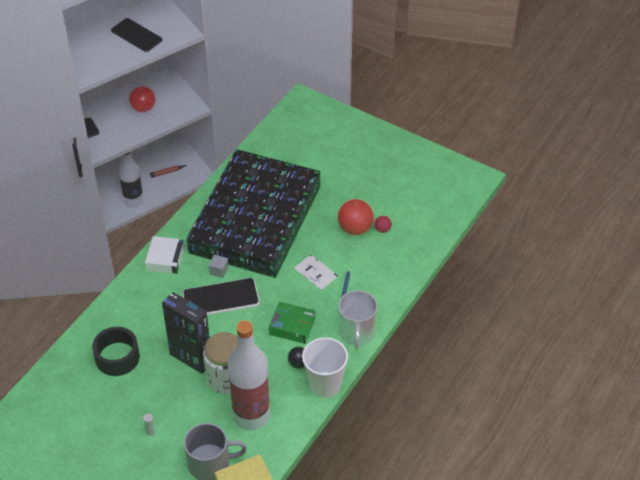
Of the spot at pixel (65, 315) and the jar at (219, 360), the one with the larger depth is the spot at pixel (65, 315).
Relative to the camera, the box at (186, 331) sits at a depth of 2.64 m.
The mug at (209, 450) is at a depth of 2.61 m.
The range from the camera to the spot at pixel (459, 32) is 4.41 m.
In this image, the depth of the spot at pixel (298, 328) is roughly 2.77 m.
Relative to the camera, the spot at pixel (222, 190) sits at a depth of 2.99 m.
